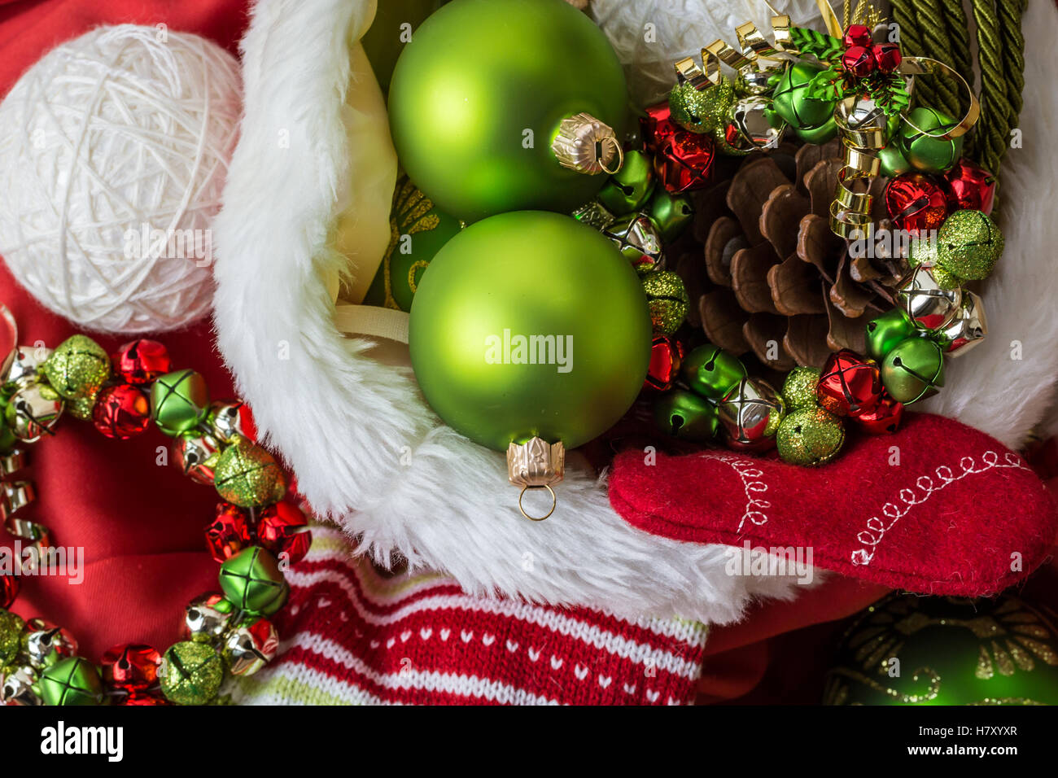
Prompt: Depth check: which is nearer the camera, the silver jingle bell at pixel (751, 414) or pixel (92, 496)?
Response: the silver jingle bell at pixel (751, 414)

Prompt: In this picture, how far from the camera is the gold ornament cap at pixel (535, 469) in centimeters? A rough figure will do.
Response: 27 cm

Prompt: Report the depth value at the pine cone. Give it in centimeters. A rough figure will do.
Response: 31 cm

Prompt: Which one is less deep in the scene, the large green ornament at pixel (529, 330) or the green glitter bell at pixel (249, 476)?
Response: the large green ornament

